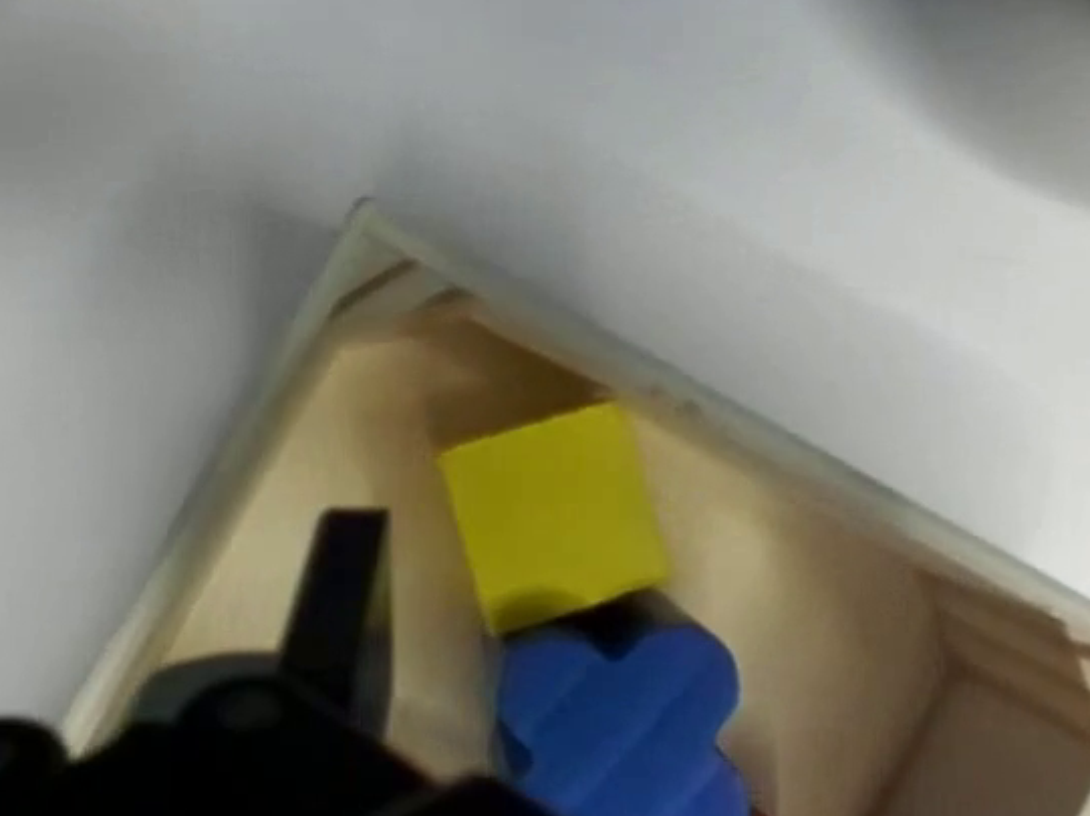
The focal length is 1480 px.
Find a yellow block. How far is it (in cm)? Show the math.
Location: (557, 524)
Edges: (529, 426), (583, 609)
Apparent size = √((583 - 529)² + (609 - 426)²) = 191 px
Real size ≈ 2.9 cm
Depth = focal length · real size / apparent size = 1480 · 2.9 / 191 = 22.5 cm
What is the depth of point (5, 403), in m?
0.25
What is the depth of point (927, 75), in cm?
26.4
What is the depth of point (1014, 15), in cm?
26.5
